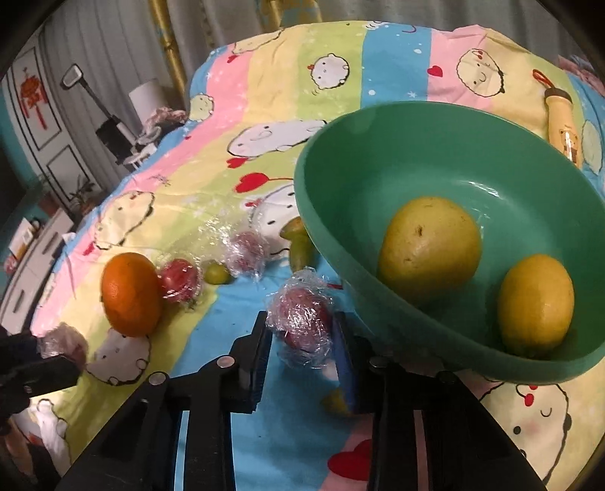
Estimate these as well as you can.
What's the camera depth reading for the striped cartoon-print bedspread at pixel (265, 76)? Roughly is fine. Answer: approximately 37 cm
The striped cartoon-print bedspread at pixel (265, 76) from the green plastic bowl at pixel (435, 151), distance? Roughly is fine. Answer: approximately 41 cm
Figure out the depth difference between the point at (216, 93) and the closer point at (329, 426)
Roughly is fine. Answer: approximately 34 cm
